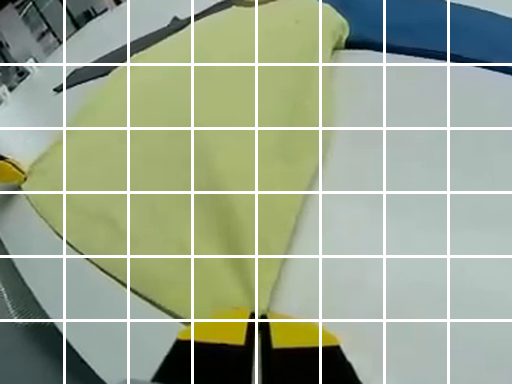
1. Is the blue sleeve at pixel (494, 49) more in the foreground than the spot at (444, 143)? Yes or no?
No.
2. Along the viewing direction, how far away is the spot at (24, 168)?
Roughly 33.3 cm from the viewpoint.
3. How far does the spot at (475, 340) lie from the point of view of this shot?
Its depth is about 8.2 cm.
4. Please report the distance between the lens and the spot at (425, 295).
10.2 cm.
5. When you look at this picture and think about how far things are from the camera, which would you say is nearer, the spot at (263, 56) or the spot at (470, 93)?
the spot at (470, 93)
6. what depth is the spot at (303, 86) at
The depth is 20.1 cm.
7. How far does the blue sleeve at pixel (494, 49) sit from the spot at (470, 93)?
Estimated: 6.8 cm.
